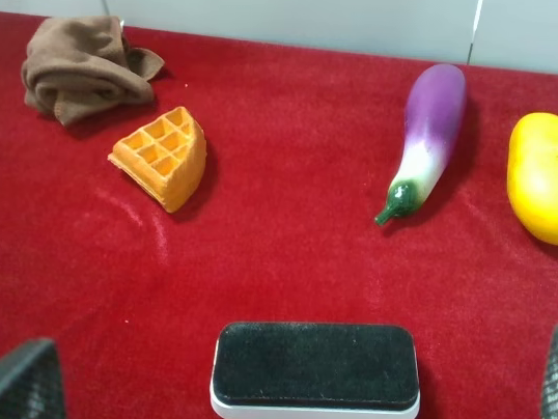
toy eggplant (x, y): 427,136
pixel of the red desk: 295,225
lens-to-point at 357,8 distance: 68 centimeters.
